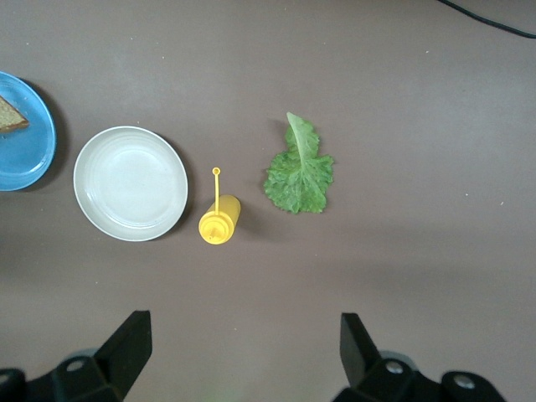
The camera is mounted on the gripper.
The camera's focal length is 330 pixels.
From the gripper, is the yellow squeeze bottle toward the right or left edge of the image? Answer in JSON.
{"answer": "left"}
Tell me whether the yellow squeeze bottle is left or right of the leaf in the image. Answer in JSON.
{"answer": "left"}
Would advancing the gripper 20 centimetres along its pointing direction leave the fingertips short of the point level with the leaf? Answer in JSON.
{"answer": true}
